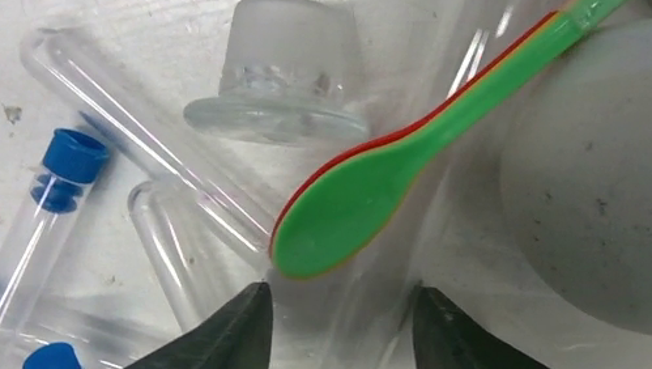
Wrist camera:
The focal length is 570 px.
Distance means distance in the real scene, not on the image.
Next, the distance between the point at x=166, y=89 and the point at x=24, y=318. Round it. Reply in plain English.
They're about 3 inches apart.

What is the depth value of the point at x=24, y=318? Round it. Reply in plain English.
The point at x=24, y=318 sits about 7 inches away.

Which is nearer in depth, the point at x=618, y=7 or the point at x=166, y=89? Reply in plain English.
The point at x=618, y=7 is closer.

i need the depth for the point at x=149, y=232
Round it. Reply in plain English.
It's roughly 6 inches from the lens.

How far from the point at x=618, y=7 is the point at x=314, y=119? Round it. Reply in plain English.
About 3 inches.

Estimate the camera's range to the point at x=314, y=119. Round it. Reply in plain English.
About 5 inches from the camera.

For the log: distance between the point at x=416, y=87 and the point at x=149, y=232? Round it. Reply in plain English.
Around 3 inches.

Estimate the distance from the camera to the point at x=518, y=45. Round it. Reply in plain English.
Close to 4 inches.

